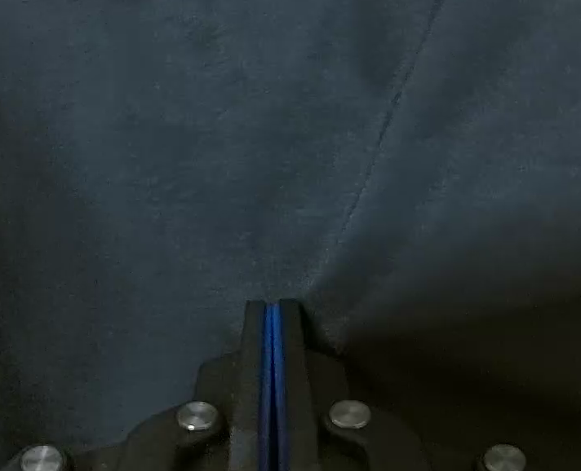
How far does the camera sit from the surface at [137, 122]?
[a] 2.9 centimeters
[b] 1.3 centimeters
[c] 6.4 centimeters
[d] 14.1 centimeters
d
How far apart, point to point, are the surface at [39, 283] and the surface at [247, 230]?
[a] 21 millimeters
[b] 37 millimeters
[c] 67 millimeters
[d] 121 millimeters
c
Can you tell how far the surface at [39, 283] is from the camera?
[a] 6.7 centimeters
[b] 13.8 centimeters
b
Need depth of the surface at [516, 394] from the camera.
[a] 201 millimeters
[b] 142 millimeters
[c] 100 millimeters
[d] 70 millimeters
c
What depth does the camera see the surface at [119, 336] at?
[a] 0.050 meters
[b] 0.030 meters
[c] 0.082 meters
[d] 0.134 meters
d
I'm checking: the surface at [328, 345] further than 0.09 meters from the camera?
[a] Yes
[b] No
a
